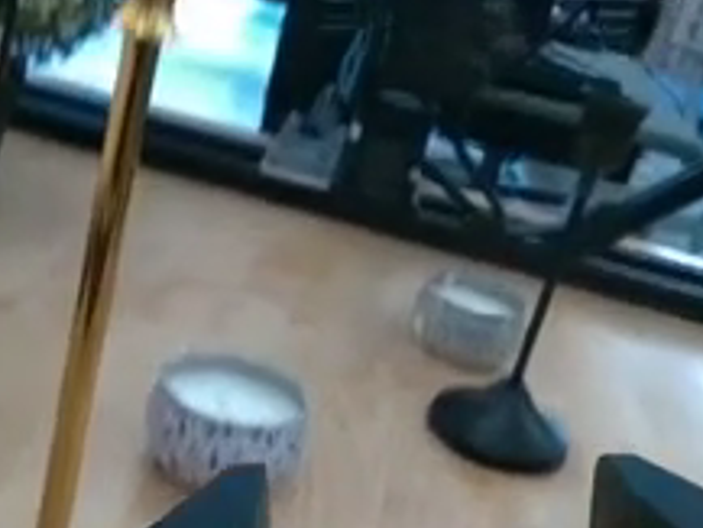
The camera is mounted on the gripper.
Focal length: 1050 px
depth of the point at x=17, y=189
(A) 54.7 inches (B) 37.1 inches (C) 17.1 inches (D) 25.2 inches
(D)
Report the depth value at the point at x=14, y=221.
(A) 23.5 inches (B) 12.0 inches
(A)
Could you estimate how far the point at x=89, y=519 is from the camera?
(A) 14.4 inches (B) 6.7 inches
(A)
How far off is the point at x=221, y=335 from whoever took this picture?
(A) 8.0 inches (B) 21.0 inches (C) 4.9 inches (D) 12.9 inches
(B)
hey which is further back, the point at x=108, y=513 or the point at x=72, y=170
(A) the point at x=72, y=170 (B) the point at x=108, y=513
(A)
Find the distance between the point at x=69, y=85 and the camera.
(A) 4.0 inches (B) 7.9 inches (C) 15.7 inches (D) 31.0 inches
(D)
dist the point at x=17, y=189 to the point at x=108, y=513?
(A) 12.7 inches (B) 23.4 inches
(A)
